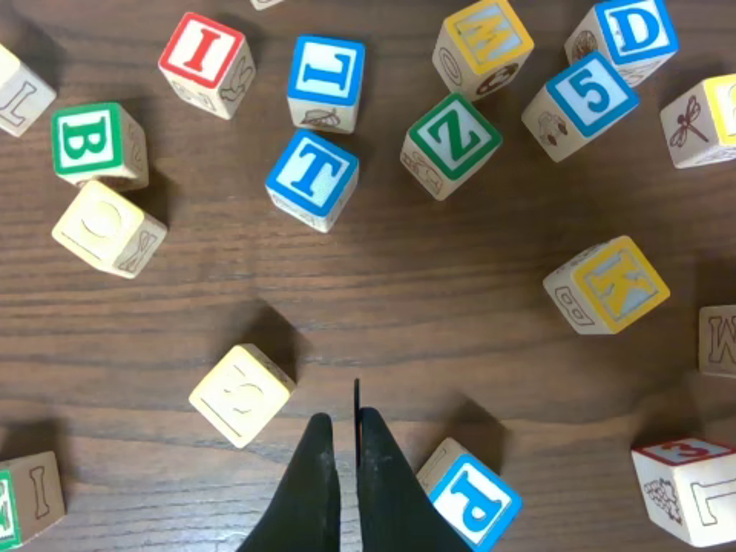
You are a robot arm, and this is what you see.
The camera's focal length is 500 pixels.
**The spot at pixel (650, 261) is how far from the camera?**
0.241 m

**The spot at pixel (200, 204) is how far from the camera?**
0.233 m

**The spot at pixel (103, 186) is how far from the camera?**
0.201 m

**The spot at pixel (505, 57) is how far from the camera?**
0.218 m

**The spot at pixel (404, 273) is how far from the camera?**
0.234 m

